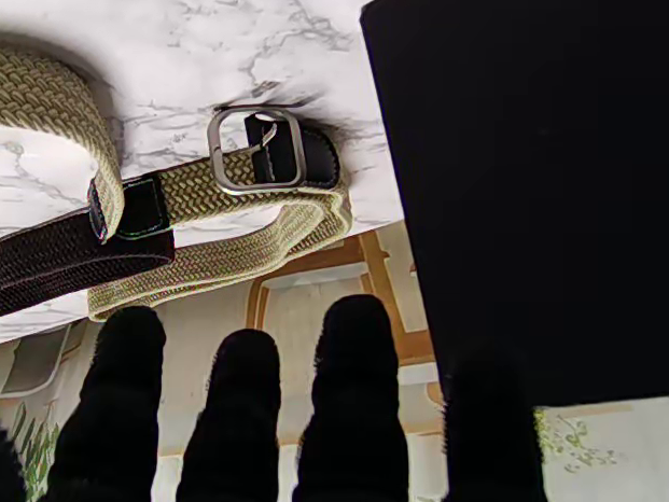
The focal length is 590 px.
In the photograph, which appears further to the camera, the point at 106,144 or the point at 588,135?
the point at 106,144

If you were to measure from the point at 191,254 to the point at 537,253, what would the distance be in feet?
1.084

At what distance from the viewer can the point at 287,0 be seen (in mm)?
207

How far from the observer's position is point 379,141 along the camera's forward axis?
0.347m

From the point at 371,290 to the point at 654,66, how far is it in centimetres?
46.4

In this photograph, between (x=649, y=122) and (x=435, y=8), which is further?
(x=435, y=8)

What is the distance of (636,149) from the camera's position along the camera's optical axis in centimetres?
18.0

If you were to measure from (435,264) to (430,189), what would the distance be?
0.025 meters

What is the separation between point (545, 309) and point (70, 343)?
0.823 meters

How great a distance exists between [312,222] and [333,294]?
0.284m

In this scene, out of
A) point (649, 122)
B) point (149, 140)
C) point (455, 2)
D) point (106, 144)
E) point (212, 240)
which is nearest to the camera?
point (649, 122)

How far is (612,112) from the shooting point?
183 mm

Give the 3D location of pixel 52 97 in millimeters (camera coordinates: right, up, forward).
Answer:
(-102, 56, 199)

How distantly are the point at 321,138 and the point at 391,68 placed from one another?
0.319 ft

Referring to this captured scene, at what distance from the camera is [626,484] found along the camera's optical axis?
0.521 metres

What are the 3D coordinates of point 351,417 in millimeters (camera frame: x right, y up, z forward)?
(3, -34, 124)

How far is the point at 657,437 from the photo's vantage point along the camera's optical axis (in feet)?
1.719

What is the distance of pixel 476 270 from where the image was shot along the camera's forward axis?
19.4cm

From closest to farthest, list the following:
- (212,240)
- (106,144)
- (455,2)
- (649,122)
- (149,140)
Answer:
1. (649,122)
2. (455,2)
3. (106,144)
4. (149,140)
5. (212,240)

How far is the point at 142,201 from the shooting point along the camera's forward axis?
312mm

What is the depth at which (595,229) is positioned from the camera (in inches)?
7.15

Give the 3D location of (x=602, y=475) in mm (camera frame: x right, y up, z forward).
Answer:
(211, -182, 527)

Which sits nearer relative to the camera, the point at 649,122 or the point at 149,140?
the point at 649,122
